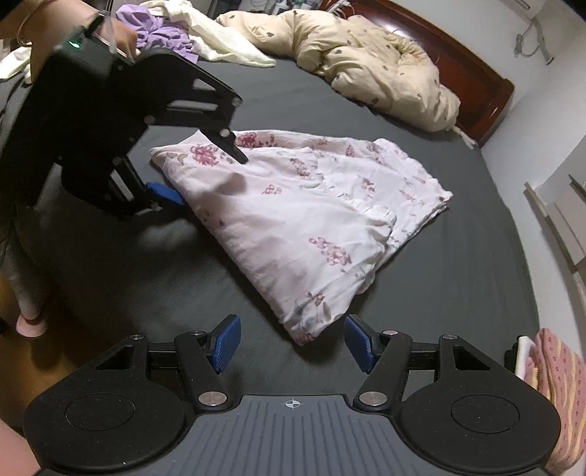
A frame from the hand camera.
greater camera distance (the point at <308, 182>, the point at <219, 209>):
point at <308, 182>
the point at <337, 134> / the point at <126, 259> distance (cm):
44.2
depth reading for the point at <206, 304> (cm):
20.6
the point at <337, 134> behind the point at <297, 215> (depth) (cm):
26.1
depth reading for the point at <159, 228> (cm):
22.6
